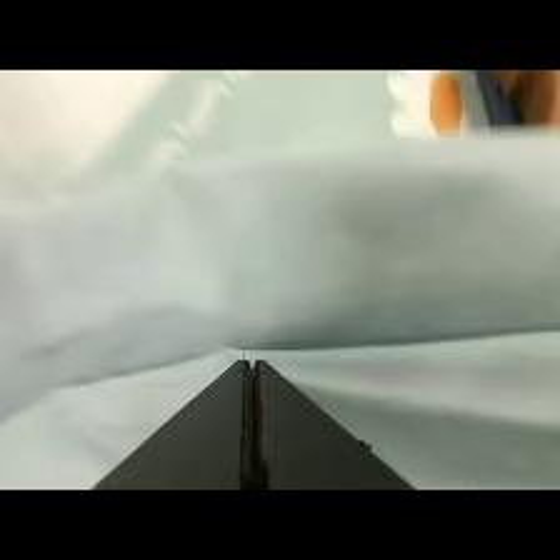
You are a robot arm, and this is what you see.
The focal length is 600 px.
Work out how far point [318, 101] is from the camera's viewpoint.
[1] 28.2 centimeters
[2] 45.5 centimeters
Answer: [1]
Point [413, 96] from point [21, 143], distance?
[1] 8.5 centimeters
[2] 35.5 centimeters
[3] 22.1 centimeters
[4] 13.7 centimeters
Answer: [3]
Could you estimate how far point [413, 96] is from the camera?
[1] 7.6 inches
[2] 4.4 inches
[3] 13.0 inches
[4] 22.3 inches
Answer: [3]
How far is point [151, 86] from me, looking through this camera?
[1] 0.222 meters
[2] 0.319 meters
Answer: [1]
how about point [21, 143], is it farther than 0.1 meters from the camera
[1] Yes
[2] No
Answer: [1]
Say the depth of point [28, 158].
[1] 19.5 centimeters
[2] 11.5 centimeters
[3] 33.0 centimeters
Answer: [1]
